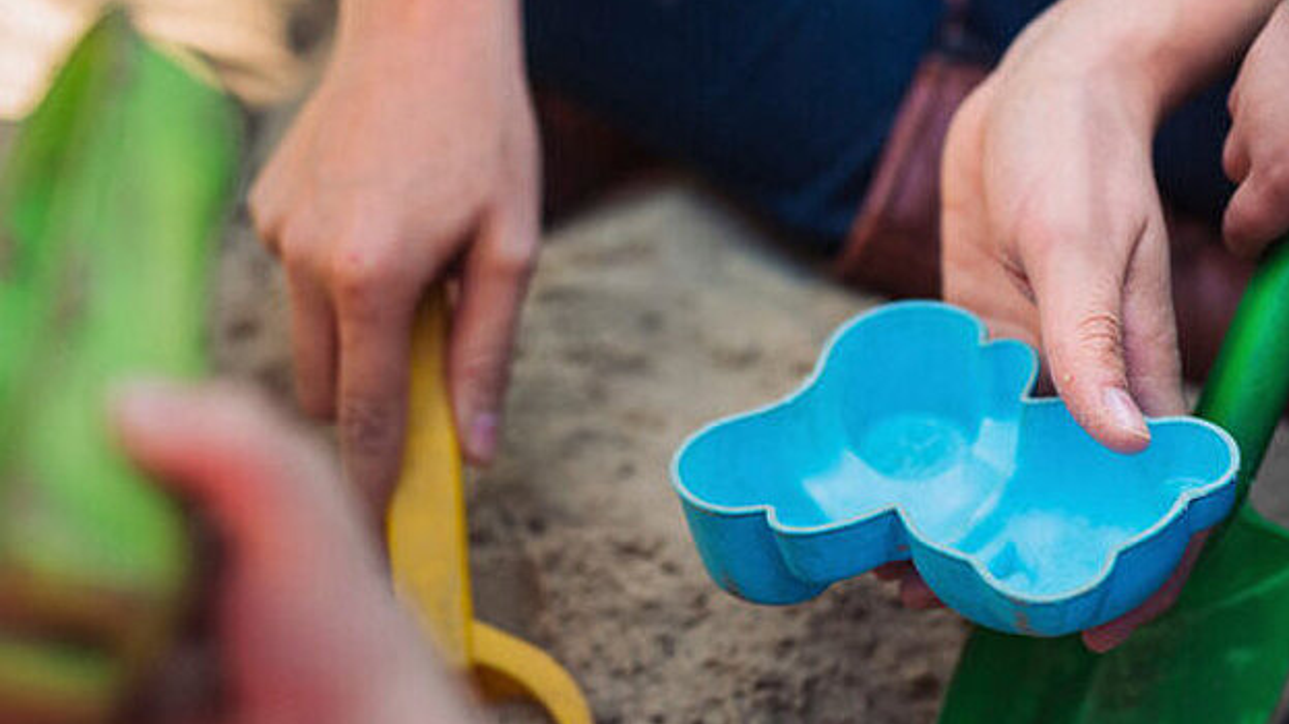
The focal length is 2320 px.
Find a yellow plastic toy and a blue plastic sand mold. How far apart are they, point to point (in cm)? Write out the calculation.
Yellow plastic toy: pixel (447, 559), depth ≈ 55.8 cm
Blue plastic sand mold: pixel (946, 480), depth ≈ 53.3 cm
Difference in the image plane ≈ 12.0 cm
Depth difference = 55.8 - 53.3 = 2.5 cm
Total distance = sqrt(difference in the image plane^2 + depth difference^2) = sqrt(12.0^2 + 2.5^2) = 12.3 cm
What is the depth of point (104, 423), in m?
0.362
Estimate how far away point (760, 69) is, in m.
0.686
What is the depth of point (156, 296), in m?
0.384
